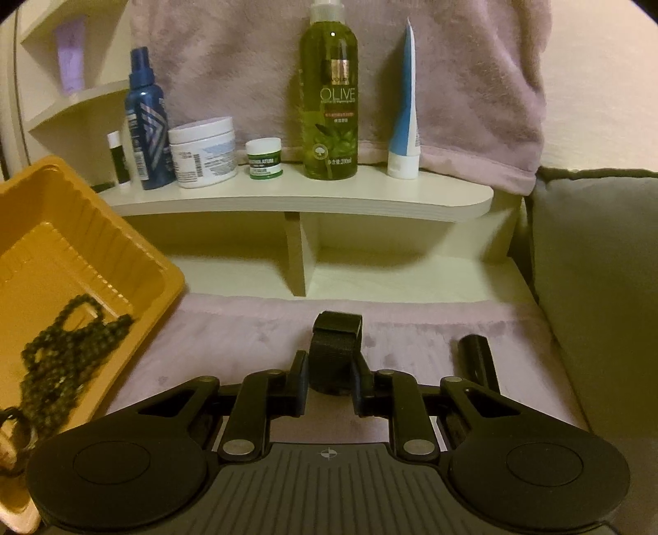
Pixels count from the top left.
- Work out how far the blue tube located at (405, 111) is from the camera's viewpoint.
- 206 millimetres
- How far is the blue tube located at (405, 111) away from the blue spray bottle located at (146, 119)?
- 232 millimetres
- Less than 360 millimetres from the camera: is that where point (580, 319) is?
- yes
- Depth reading at the olive bottle located at (329, 95)?
- 200 millimetres
- Give the 3D distance separating the small green jar located at (264, 159) and point (580, 319).
- 284 millimetres
- How far into the scene is the white jar located at (204, 152), counting from the camera?
- 231 millimetres
- I want to know how far point (214, 331) is from the white jar located at (204, 152).
- 150 millimetres
